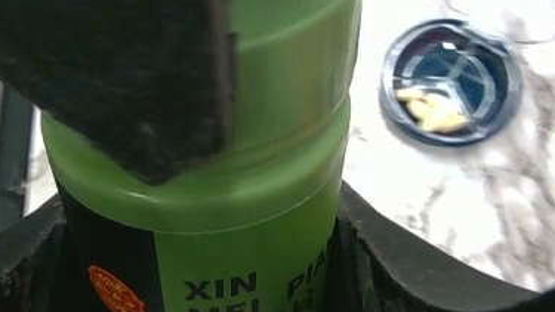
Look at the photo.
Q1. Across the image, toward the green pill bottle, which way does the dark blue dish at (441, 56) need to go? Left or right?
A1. Left

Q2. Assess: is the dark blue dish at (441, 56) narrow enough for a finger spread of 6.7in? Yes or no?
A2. Yes

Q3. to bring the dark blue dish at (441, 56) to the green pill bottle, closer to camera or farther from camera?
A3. Closer

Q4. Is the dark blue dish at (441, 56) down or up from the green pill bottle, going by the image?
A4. Up

